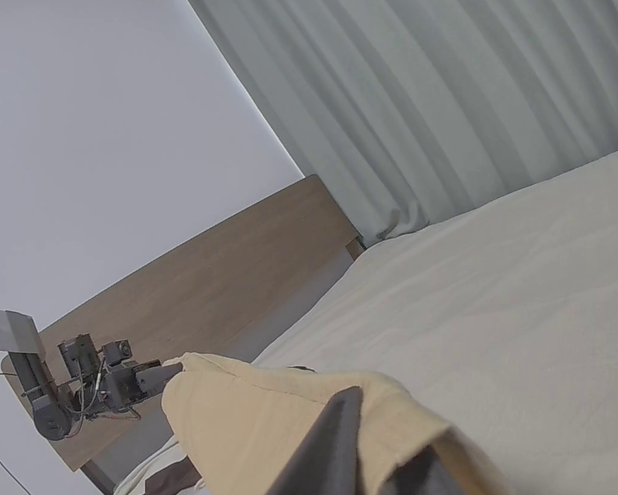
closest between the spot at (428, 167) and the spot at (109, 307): the spot at (109, 307)
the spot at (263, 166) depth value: 5.0ft
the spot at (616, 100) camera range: 2.0ft
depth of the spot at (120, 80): 4.1ft
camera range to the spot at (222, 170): 4.6ft
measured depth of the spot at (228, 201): 4.6ft
